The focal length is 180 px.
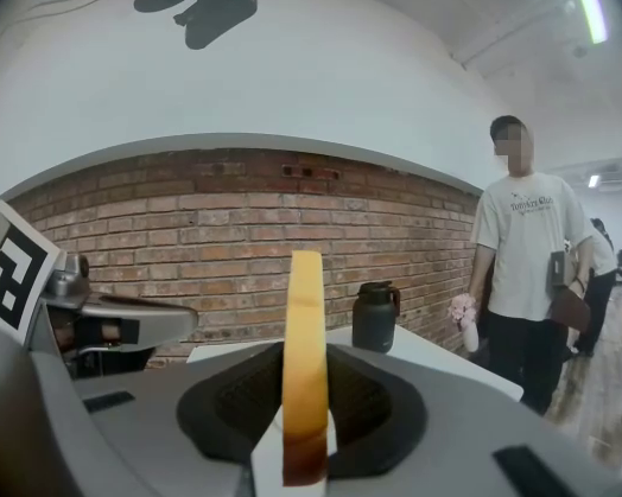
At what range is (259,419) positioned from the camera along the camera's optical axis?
7.0cm

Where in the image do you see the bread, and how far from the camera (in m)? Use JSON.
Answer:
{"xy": [305, 300], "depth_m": 0.109}

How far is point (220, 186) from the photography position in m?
0.56

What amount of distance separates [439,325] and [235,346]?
3.696 ft

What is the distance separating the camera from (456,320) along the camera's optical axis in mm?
602

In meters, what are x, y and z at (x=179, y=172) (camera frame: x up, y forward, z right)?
(0.264, 0.513, -0.445)

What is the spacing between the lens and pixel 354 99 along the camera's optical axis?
0.56 metres

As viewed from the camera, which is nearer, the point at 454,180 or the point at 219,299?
the point at 219,299

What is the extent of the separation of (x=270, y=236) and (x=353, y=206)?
34.9 centimetres

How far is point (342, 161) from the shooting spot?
2.263 ft

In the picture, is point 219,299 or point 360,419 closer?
point 360,419

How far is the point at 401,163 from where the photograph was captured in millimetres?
653

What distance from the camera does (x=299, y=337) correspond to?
0.319ft

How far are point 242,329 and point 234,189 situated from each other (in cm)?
49.0

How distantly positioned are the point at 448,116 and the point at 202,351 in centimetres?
161.5

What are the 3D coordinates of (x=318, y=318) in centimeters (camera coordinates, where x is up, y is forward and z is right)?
(-4.2, 10.4, 0.5)

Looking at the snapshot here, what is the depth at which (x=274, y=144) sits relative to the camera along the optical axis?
53.0cm

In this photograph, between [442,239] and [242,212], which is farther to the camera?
[442,239]
